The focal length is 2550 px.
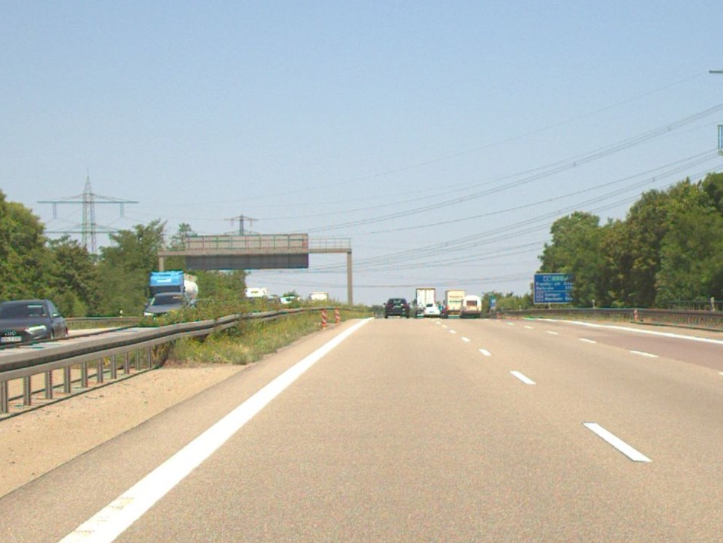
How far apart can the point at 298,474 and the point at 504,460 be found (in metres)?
2.21

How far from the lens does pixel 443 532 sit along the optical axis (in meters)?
15.5

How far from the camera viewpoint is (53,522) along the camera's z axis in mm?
16107

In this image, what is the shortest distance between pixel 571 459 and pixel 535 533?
21.8 feet

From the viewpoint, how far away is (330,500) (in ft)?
58.7

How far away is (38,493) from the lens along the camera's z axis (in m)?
18.3

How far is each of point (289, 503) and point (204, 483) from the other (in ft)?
6.31

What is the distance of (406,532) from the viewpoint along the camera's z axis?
51.1 ft

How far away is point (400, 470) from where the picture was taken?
20.5m

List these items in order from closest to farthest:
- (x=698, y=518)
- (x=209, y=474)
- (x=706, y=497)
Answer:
(x=698, y=518) < (x=706, y=497) < (x=209, y=474)

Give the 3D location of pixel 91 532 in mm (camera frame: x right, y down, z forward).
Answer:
(-1646, 1576, 15564)

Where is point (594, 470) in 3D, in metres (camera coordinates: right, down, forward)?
(1.90, 1.60, 20.60)

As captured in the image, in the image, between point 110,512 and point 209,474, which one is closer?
point 110,512

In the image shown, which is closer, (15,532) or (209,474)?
(15,532)

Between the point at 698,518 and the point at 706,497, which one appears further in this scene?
the point at 706,497

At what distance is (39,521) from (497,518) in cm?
294

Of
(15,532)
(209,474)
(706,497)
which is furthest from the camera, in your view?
(209,474)

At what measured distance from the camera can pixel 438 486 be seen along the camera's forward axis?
19238 mm

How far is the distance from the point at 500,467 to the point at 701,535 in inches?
225

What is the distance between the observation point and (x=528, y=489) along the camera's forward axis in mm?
18682

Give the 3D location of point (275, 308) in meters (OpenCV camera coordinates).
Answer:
(-2.48, 1.05, 73.75)

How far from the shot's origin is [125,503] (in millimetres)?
17603

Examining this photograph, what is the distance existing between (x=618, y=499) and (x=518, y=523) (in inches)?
78.8
